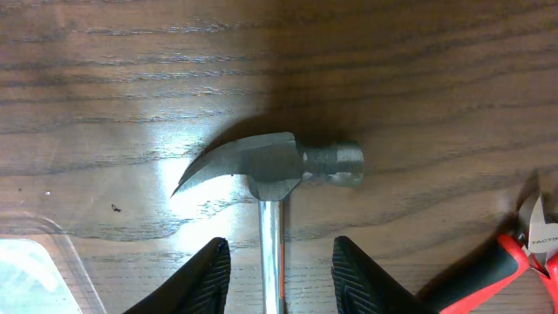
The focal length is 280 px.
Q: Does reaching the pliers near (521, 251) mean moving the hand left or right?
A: Looks like right.
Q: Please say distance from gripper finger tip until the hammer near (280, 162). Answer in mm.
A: The hammer near (280, 162) is 33 millimetres away.
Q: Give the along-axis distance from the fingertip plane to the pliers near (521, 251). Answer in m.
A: Roughly 0.015 metres ahead of the tips.
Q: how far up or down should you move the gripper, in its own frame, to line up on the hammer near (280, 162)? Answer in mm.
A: You'd move 31 millimetres up.
